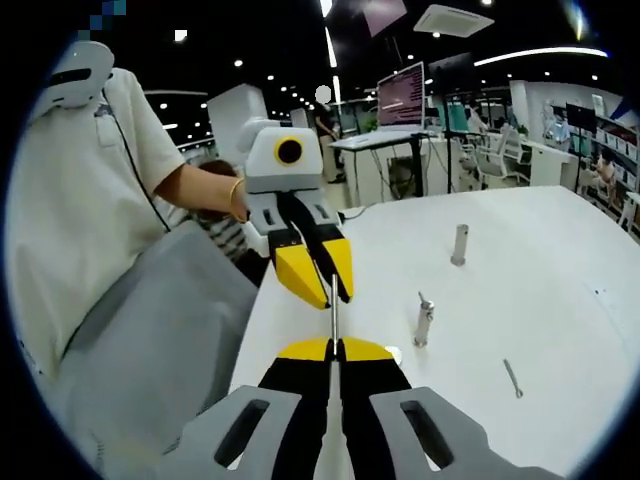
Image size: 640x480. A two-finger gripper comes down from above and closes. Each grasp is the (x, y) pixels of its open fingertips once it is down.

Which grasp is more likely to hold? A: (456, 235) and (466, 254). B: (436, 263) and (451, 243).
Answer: A

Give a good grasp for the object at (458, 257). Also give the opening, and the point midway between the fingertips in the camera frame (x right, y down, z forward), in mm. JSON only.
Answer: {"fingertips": [[452, 238], [470, 249]], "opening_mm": 41, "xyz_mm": [204, -1, 285]}

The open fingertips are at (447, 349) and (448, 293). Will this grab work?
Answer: No

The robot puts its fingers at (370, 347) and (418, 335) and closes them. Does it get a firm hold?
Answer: No

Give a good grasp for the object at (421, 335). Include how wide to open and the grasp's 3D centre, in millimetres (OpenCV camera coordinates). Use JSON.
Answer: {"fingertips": [[406, 325], [436, 316]], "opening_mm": 34, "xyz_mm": [94, 79, 194]}

